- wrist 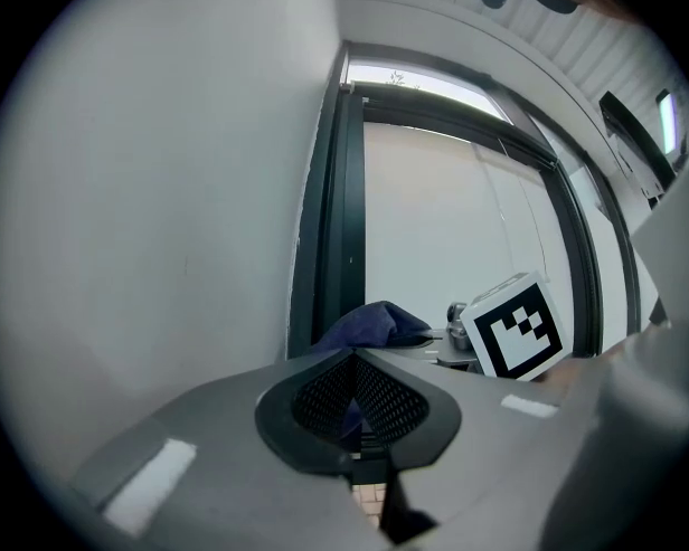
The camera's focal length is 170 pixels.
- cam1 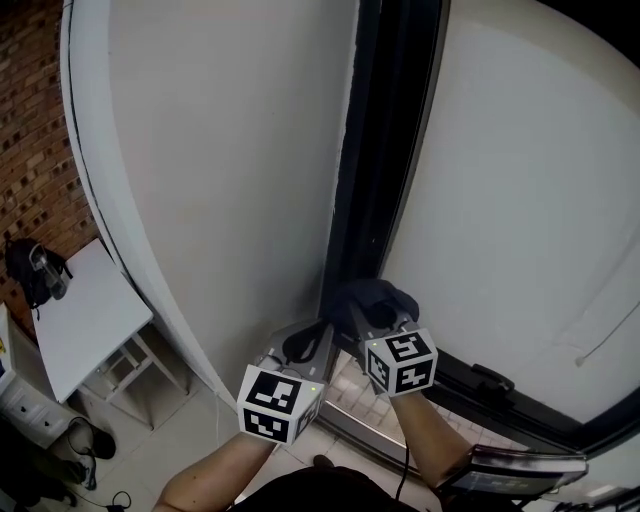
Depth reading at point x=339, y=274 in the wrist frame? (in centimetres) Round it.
approx. 22 centimetres
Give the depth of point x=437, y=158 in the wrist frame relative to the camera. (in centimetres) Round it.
approx. 36 centimetres
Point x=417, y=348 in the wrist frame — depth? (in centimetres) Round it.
approx. 13 centimetres
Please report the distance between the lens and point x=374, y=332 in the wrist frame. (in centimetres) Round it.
approx. 14 centimetres
